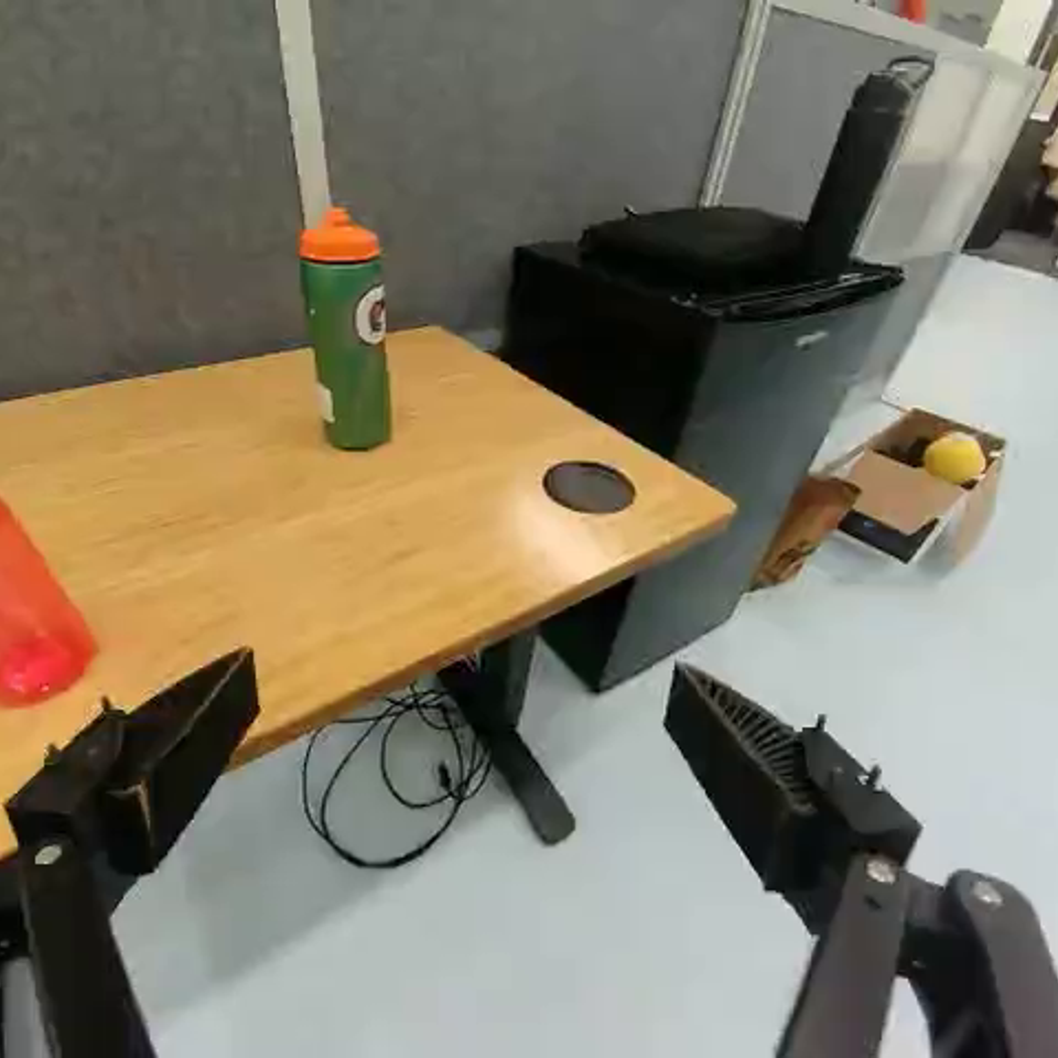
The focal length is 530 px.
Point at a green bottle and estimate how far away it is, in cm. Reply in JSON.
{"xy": [340, 254], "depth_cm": 45.5}
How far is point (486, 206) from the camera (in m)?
0.860
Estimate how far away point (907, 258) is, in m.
1.559
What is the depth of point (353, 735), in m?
1.089
